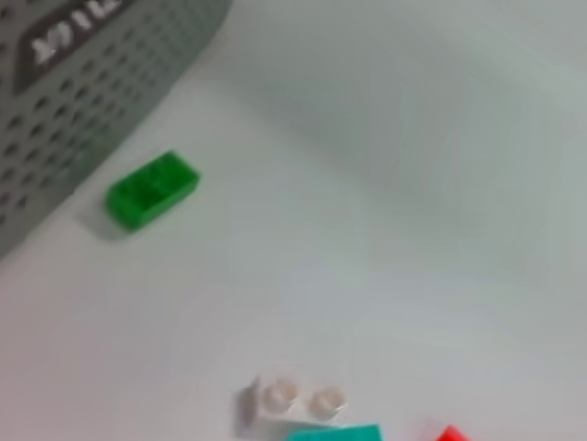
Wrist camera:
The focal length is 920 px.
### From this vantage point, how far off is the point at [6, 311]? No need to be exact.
It's 0.30 m away.

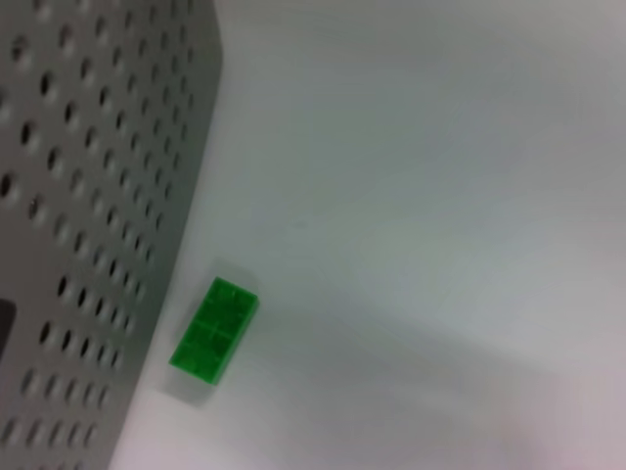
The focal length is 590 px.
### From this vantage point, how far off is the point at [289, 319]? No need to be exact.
It's 0.21 m away.

